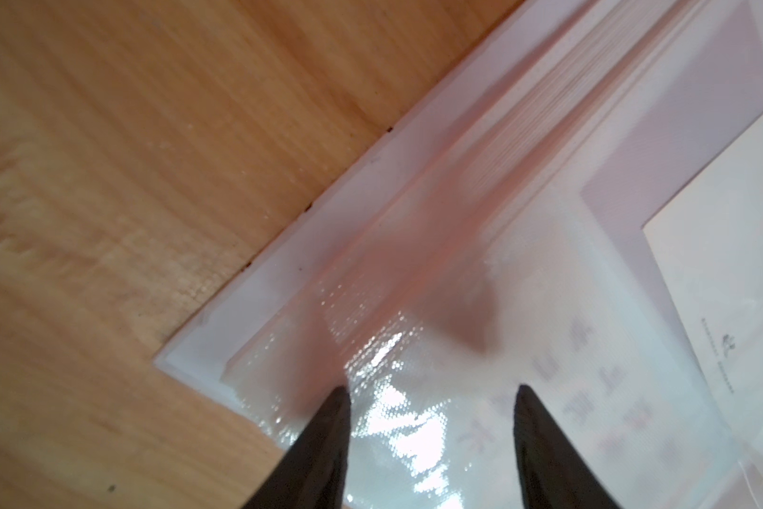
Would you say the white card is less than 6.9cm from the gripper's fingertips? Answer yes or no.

no

